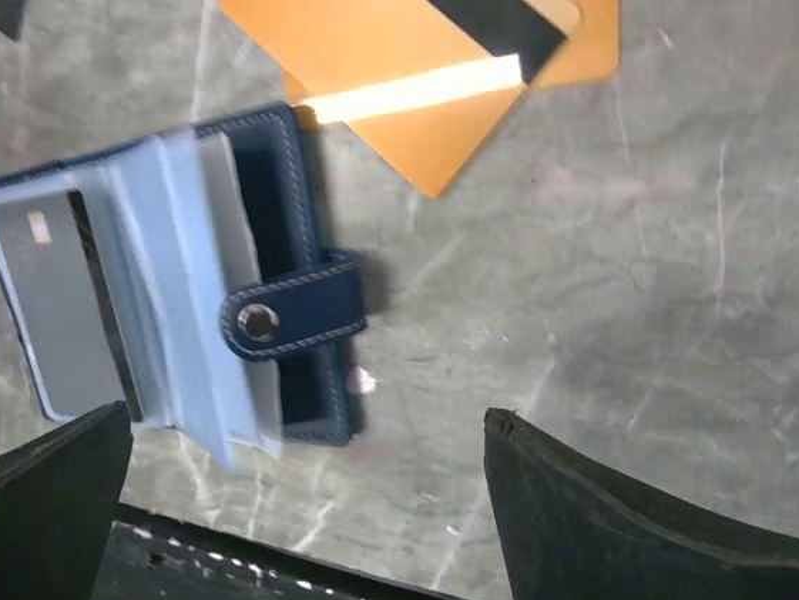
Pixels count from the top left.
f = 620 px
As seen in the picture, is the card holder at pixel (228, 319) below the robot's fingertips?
no
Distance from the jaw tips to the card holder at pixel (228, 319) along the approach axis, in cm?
2.9 centimeters
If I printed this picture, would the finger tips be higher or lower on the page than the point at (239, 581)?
higher
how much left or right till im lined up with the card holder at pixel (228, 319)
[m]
0.020 meters to the left
